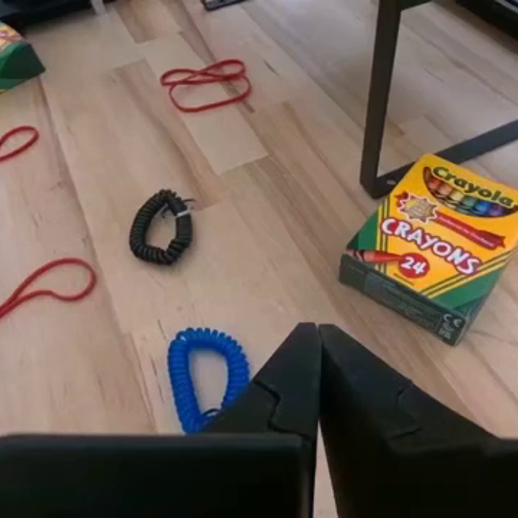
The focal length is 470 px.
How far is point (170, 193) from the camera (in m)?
0.307
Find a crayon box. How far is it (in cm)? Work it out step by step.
Pixel: (432, 246)
Opposite edges: (379, 205), (500, 275)
Apparent span = √((500 - 379)² + (275 - 205)²) = 140 px
Actual span ≈ 7.3 cm
Depth = focal length × actual span / apparent span = 470 × 7.3 / 140 = 24.5 cm
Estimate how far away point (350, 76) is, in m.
0.386
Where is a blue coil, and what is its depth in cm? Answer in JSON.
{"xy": [194, 338], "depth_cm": 24.6}
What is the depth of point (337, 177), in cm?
31.8
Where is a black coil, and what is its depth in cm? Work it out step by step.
Pixel: (147, 252)
Opposite edges: (131, 227), (192, 227)
Apparent span = 192 - 131 = 61 px
Actual span ≈ 3.9 cm
Depth = focal length × actual span / apparent span = 470 × 3.9 / 61 = 30.0 cm
